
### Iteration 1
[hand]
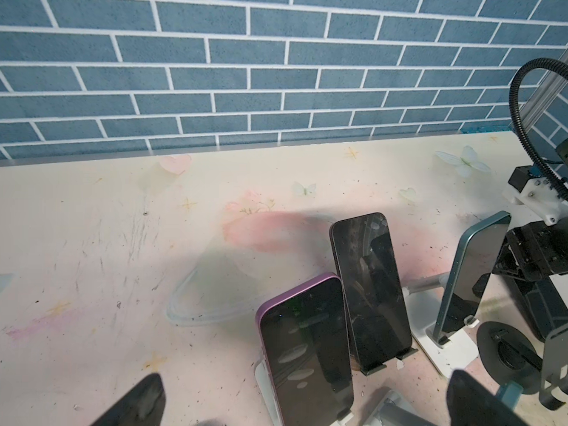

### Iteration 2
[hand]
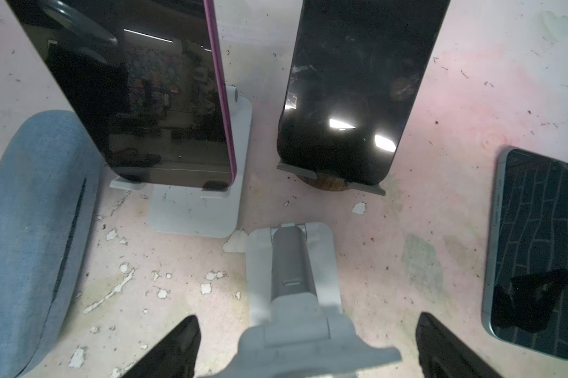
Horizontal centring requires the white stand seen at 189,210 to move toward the right.
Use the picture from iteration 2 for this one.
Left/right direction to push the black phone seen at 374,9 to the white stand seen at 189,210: left.
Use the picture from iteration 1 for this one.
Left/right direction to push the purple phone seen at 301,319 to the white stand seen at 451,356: right.
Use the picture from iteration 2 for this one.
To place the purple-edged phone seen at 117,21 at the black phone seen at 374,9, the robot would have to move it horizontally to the right in the image.
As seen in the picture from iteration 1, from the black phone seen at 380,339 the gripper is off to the left.
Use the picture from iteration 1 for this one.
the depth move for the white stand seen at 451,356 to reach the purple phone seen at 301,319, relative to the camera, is closer
